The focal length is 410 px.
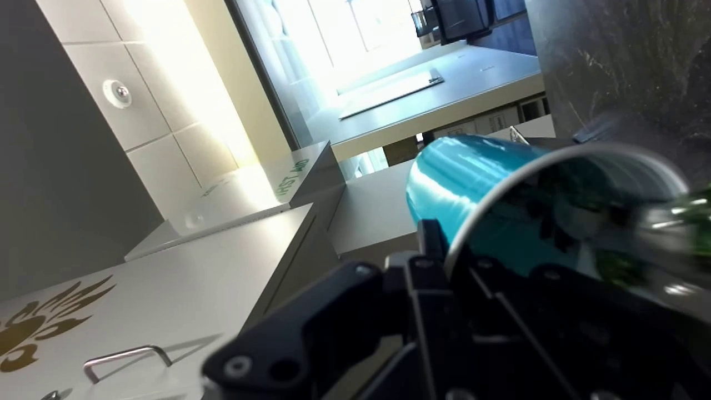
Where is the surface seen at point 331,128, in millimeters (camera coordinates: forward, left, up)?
(3716, 254, 658)

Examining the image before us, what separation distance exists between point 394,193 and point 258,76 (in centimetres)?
238.4

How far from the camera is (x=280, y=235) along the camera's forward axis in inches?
27.48

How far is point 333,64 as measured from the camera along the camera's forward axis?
5.304m

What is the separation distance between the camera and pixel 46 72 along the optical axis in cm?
114.5

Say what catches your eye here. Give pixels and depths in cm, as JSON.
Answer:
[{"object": "light blue cup", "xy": [463, 178], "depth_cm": 16.3}]

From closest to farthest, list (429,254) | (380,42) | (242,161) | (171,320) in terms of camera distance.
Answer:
1. (429,254)
2. (171,320)
3. (242,161)
4. (380,42)

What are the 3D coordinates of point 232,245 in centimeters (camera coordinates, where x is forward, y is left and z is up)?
(73.6, 22.9, -8.1)

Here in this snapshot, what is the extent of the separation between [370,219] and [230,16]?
256.4 centimetres

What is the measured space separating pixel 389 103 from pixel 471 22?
1.012 m

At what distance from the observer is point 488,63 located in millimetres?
3628

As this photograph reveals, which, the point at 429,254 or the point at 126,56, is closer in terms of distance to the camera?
the point at 429,254

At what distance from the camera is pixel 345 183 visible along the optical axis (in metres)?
1.345

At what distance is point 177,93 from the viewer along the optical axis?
9.721 feet

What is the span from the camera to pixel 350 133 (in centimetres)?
328.6

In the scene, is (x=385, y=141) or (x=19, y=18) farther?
(x=385, y=141)

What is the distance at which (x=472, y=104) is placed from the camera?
291.0 centimetres

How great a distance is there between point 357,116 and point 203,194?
2714 millimetres
